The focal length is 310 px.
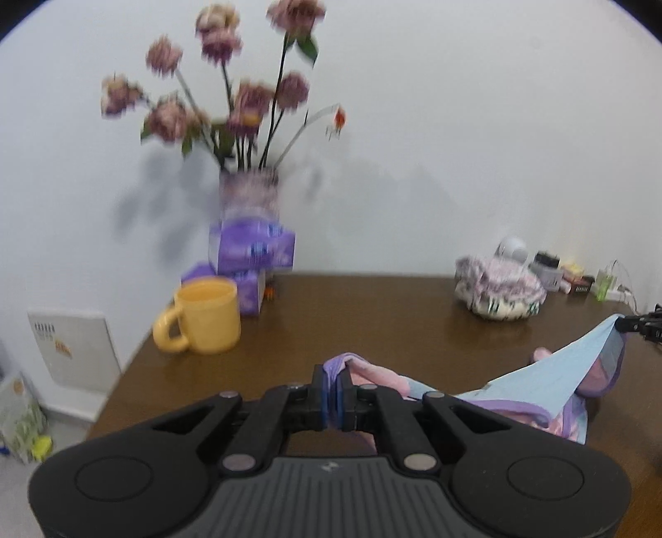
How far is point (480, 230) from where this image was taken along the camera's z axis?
74.7 centimetres

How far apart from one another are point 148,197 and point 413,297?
662mm

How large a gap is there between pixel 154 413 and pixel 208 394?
0.236 feet

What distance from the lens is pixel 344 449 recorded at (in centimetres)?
28.5

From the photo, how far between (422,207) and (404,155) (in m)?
0.134

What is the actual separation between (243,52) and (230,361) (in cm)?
65.1

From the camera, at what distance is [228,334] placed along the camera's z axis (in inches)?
16.67

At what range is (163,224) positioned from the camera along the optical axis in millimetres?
659

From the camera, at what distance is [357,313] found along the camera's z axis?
55.4 cm

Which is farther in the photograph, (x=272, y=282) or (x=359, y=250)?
(x=359, y=250)

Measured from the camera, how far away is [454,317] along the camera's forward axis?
56.7 cm

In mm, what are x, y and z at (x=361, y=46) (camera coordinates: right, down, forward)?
(65, -580, 532)

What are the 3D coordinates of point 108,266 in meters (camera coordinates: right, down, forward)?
(-0.612, -0.090, 0.682)

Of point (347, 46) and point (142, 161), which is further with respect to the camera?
point (142, 161)

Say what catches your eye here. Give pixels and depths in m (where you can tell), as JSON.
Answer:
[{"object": "garment", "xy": [550, 373]}, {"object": "brown tabletop", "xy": [352, 315], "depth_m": 0.548}, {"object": "yellow mug", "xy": [203, 317], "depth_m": 0.390}]

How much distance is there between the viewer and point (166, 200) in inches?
25.04

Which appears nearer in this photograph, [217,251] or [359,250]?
[217,251]

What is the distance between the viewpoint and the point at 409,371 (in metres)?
0.408
